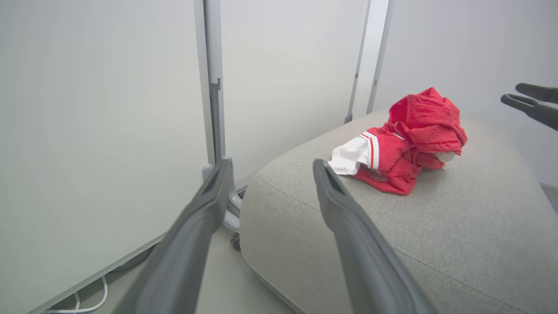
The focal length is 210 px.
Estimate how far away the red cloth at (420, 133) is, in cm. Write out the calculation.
Actual size ≈ 19.9 cm
Opposite edges: (361, 180), (456, 106)
Size in the image = √((456 − 361)² + (180 − 106)²) = 120 px
Distance from the camera = focal length × actual size ÷ size in the image = 210 × 19.9 ÷ 120 = 34.8 cm
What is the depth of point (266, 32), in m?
0.709
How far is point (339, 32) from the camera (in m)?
1.095
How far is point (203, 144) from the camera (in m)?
0.650
